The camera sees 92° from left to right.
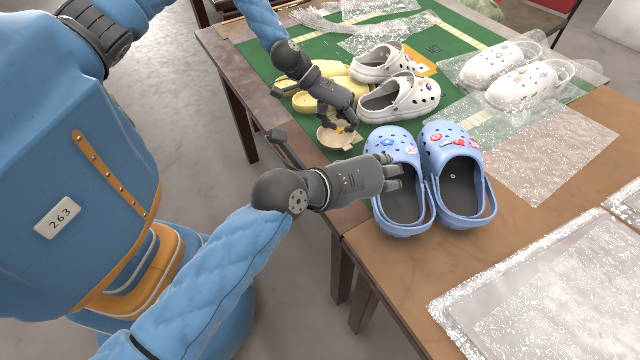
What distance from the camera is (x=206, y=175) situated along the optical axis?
1.731 meters

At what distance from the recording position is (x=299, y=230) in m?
1.513

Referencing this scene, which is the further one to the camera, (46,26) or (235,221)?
(46,26)

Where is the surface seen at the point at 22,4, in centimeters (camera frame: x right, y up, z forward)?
(-296.9, 175.2, 307.8)

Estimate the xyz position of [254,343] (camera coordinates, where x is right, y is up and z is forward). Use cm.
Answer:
(-25.9, -64.7, 122.1)

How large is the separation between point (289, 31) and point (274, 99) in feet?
1.307

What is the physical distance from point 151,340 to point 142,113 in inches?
84.33

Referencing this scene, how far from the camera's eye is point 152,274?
835mm

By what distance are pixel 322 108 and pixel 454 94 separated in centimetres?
46.3

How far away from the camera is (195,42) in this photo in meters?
2.578

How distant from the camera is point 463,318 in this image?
1.765ft

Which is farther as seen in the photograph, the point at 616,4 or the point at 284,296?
the point at 616,4

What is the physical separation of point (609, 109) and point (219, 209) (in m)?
1.567

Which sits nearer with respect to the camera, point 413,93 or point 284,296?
point 413,93

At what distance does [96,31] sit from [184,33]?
2.490 m

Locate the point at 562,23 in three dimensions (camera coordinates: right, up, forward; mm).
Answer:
(1442, 930, 1834)

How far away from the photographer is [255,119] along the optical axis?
2.977 feet

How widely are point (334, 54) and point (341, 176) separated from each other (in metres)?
0.771

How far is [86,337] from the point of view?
1.247 meters

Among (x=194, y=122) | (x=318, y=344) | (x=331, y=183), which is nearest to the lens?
(x=331, y=183)

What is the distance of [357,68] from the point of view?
857 mm

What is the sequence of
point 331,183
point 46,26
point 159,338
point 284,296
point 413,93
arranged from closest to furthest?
point 159,338
point 331,183
point 46,26
point 413,93
point 284,296

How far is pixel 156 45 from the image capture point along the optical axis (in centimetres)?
256.3
